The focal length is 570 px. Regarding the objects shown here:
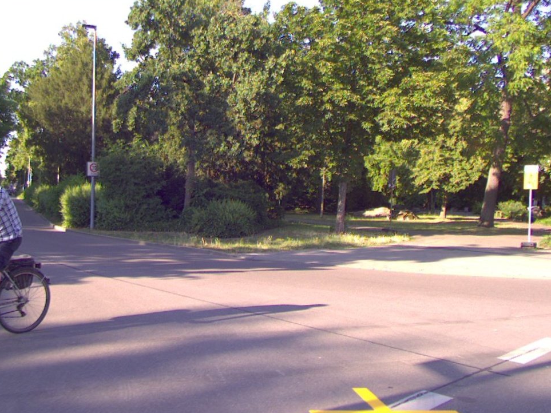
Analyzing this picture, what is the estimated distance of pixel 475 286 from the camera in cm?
1132

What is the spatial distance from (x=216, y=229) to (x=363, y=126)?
847cm

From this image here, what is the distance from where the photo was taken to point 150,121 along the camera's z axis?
77.1ft

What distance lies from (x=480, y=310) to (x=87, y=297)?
5596mm

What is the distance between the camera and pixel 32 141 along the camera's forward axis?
118 ft

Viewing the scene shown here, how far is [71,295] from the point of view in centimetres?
821

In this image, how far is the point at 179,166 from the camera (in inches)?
1008

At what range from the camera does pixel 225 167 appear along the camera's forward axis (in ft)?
94.4

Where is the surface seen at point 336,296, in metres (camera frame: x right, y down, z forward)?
(0.90, 1.35, 9.20)

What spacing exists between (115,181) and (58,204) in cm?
682

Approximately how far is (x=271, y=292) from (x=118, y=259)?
516 cm

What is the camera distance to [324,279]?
1134 cm

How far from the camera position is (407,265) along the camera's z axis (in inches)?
585

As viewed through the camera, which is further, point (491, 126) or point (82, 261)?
point (491, 126)

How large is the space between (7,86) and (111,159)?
51660 millimetres

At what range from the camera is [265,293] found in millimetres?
9132

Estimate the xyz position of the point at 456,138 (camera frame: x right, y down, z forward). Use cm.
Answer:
(1337, -495, 4642)

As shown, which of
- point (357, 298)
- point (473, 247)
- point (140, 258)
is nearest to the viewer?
point (357, 298)

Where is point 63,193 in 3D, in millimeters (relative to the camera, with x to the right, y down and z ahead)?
(-9878, -598, 25355)

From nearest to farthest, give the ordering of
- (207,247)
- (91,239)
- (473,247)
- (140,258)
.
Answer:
(140,258) < (207,247) < (91,239) < (473,247)

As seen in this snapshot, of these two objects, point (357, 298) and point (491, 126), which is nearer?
point (357, 298)

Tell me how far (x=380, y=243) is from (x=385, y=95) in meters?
5.24
